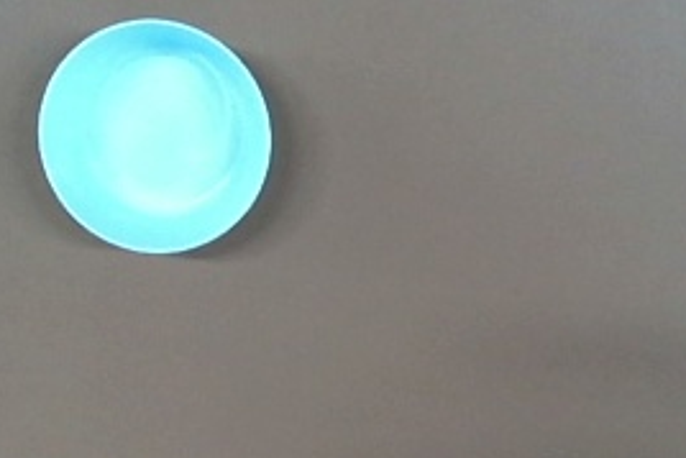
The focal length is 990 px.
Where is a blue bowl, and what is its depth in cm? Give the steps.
Position in the image: (154, 134)
Edges: (154, 19), (154, 252)
Size in pixels = 252 - 19 = 233 px
Actual size ≈ 12.1 cm
Distance = focal length * actual size / size in pixels = 990 * 12.1 / 233 = 51.4 cm
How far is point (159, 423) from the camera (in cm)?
59.7
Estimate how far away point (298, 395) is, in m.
0.595
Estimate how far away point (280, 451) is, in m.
0.605
